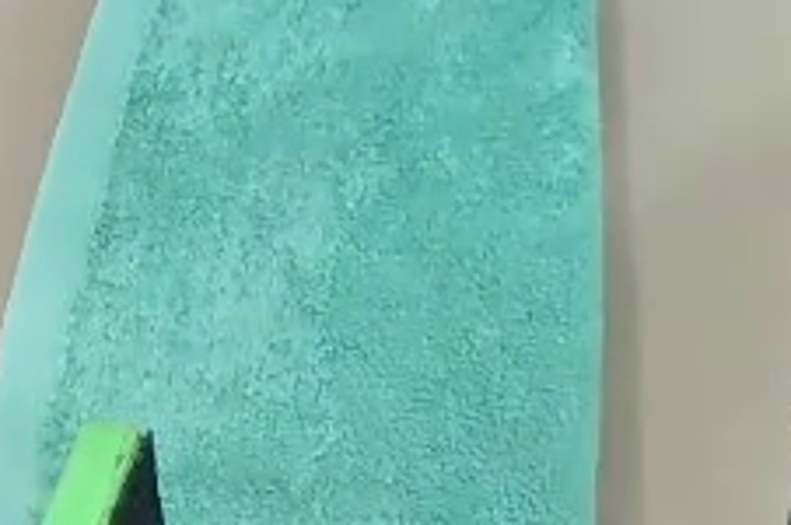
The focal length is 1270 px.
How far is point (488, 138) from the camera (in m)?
0.419
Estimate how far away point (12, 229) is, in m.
0.409
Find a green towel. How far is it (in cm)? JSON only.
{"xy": [313, 257], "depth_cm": 39.3}
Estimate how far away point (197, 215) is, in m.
0.405
